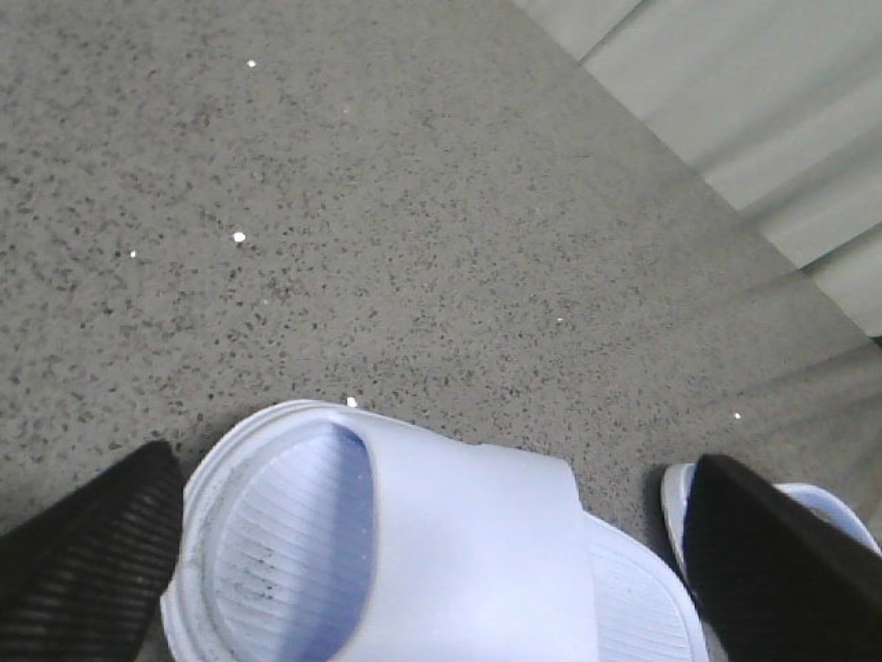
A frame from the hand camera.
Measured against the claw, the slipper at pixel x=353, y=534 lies left.
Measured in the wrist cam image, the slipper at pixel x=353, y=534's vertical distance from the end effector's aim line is 72 millimeters down.
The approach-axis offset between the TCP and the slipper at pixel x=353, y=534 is 80 millimeters.
